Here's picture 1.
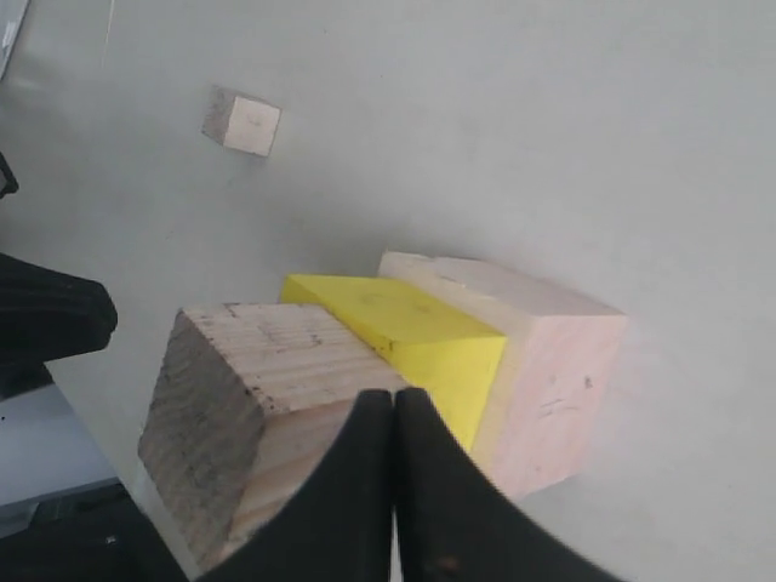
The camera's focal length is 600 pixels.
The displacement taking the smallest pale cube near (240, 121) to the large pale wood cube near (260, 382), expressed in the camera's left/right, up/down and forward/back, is 8 cm to the right, 14 cm down and 31 cm back.
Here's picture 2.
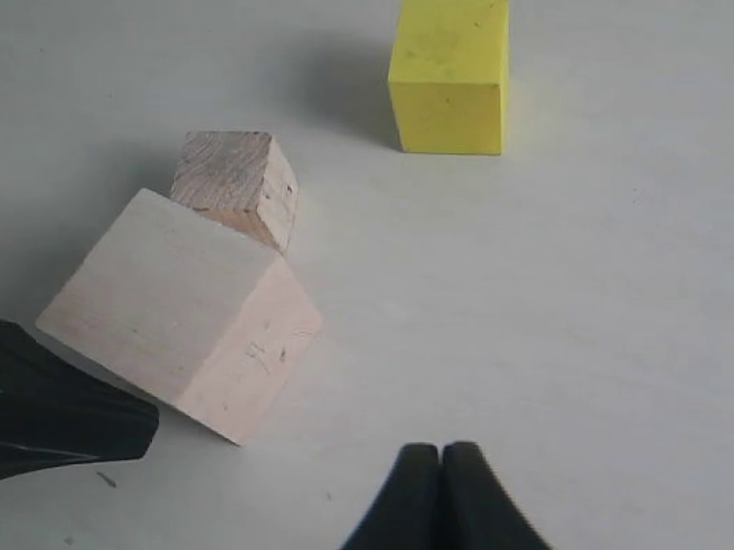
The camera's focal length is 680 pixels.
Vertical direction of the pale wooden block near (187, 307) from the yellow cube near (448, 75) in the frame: down
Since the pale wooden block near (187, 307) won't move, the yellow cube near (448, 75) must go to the left in the image to meet it.
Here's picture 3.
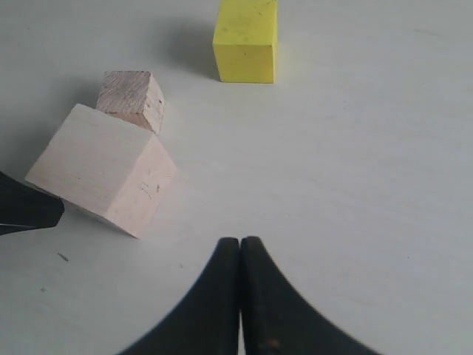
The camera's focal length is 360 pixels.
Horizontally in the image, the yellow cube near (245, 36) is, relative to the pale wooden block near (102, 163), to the right.
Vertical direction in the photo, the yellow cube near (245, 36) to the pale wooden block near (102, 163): down.
